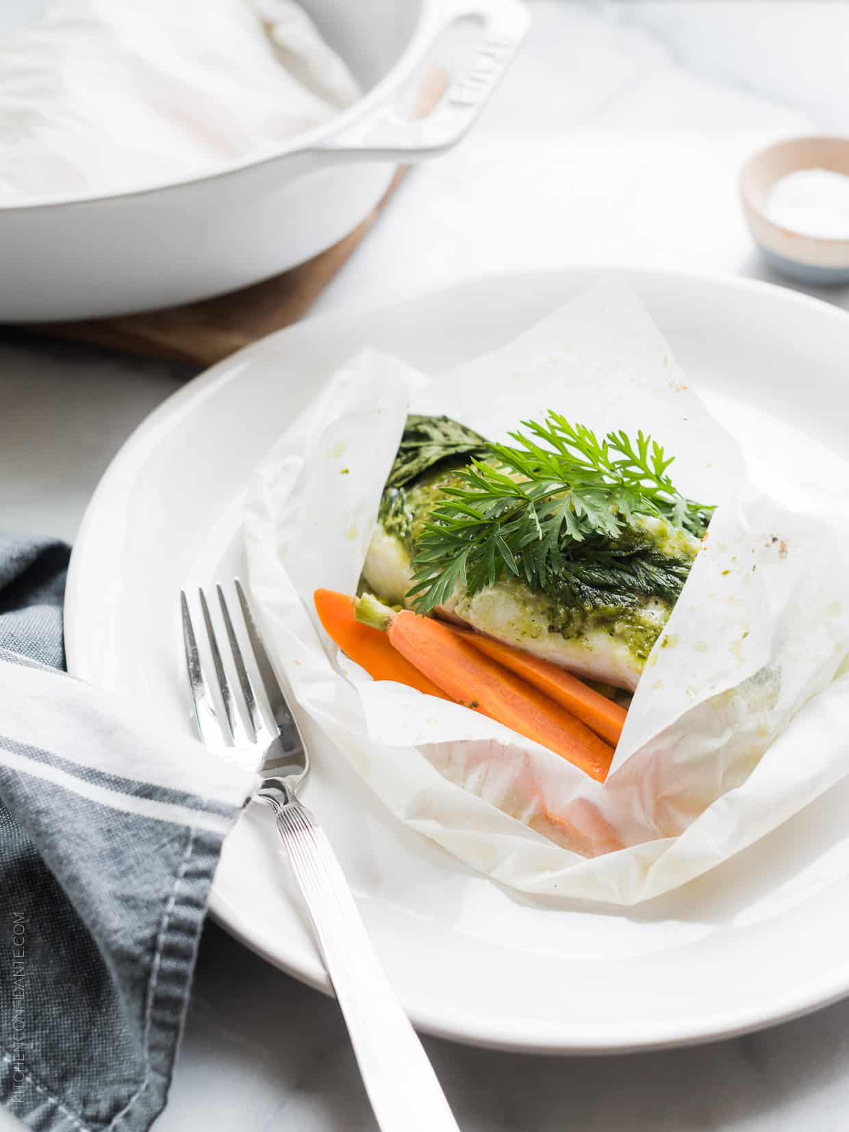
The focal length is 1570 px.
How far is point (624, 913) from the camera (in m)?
0.420
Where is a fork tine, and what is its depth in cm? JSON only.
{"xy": [247, 686], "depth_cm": 46.8}
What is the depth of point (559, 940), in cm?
41.6
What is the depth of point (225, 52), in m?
0.618
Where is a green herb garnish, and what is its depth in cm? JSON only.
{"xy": [557, 521], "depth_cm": 46.0}
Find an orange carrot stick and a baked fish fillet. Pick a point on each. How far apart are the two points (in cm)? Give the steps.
Orange carrot stick: at (488, 687), depth ≈ 47.0 cm
Baked fish fillet: at (528, 613), depth ≈ 47.2 cm
Gap across the image ≈ 2.5 cm
Depth gap = 47.2 - 47.0 = 0.2 cm
Total distance = √(gap across the image² + depth gap²) = √(2.5² + 0.2²) = 2.5 cm
